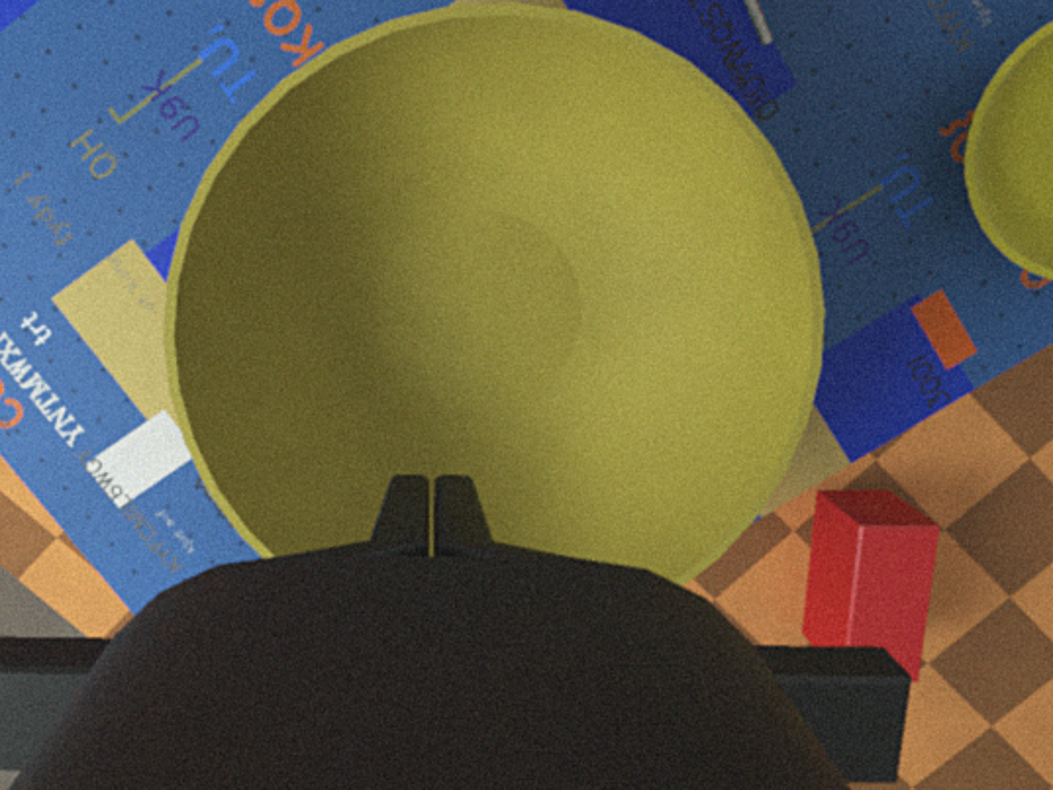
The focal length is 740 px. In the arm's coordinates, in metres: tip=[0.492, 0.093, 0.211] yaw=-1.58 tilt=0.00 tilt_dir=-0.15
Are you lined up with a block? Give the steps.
Block: pixel (869, 573)
Spot straight below the gripper: (432, 336)
Offset right in the image ~ 0.151 m
Offset up in the image ~ -0.077 m
Image right, in the arm's axes = (cos(yaw), sin(yaw)) = (cos(-1.58), sin(-1.58)) = (-0.009, -1.000)
Image up, in the arm's axes = (-sin(yaw), cos(yaw)) = (1.000, -0.009)
Move = offset right * image right + offset up * image up = 0.151 * (-0.009, -1.000) + (-0.077) * (1.000, -0.009) = (-0.078, -0.150) m
Goal = tip + move = (0.492, 0.093) + (-0.078, -0.150) = (0.414, -0.057) m
Length of the move = sqrt((-0.078)**2 + (-0.150)**2) = 0.169 m
Lined up (within 0.02 m)? 0.169 >= 0.02, so no
